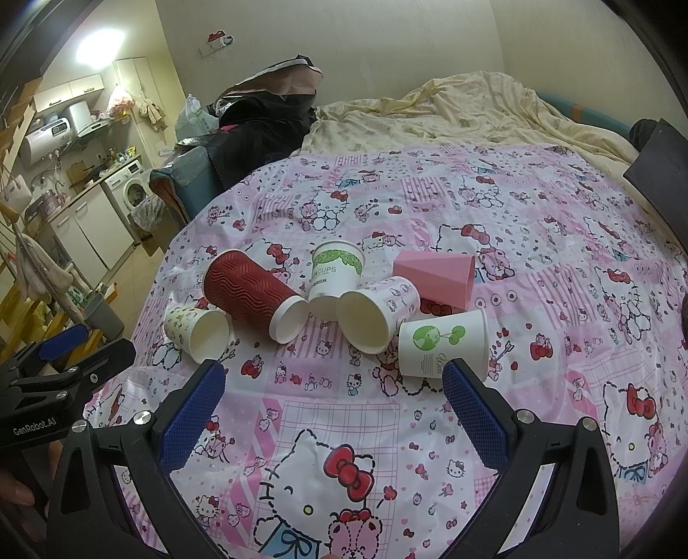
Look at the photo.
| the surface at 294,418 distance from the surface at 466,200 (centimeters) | 46.5 |
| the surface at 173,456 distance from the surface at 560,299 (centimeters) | 37.8 |
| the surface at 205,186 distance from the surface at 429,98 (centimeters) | 118.0 |
